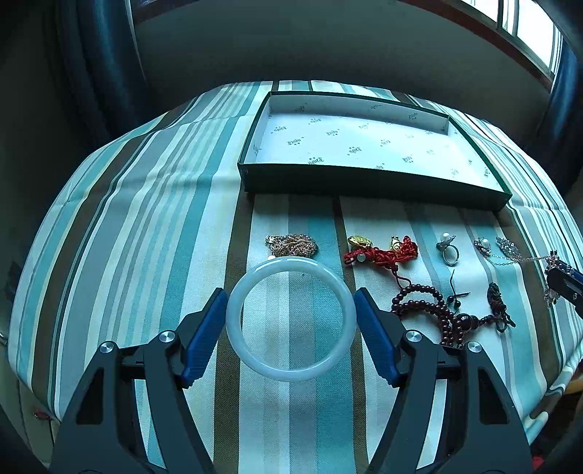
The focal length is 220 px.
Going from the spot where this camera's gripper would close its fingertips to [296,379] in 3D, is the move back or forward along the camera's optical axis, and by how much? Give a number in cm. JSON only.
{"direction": "back", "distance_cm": 3.2}

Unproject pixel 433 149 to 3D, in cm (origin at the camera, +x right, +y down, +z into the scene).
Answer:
(21.6, -13.2, 27.3)

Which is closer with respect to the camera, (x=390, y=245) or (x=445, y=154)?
(x=390, y=245)

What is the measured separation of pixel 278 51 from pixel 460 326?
845 millimetres

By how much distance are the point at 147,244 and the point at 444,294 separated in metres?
0.270

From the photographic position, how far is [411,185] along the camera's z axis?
0.190 meters

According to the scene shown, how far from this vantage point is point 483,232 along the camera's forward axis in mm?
185

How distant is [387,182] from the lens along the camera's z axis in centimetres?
19.1

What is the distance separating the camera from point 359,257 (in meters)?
0.160

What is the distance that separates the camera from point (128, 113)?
51.7cm

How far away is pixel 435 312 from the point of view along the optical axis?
0.136 metres

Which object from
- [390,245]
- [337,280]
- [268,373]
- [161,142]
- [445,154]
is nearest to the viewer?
[268,373]

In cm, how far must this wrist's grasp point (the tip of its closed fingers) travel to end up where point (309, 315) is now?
2.9

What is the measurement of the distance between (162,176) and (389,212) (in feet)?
0.866

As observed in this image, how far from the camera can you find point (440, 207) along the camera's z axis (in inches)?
8.10

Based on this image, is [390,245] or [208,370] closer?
[208,370]

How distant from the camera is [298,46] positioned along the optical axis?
0.556m

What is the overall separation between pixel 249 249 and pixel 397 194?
151mm

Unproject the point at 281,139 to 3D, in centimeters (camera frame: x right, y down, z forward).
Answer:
(-1.2, -12.5, 27.2)

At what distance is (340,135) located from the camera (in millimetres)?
280

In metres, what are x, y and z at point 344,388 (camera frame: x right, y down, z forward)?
(0.034, 0.098, 0.117)

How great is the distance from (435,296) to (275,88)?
53.0 centimetres

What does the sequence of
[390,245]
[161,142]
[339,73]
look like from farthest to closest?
[339,73] → [161,142] → [390,245]

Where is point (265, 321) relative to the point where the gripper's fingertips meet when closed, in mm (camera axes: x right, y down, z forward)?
(-18, 24, 15)

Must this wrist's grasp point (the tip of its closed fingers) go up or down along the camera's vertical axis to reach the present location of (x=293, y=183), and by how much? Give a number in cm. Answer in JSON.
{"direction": "up", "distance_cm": 8.3}

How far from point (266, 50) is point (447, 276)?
0.813m

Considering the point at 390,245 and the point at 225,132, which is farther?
the point at 225,132
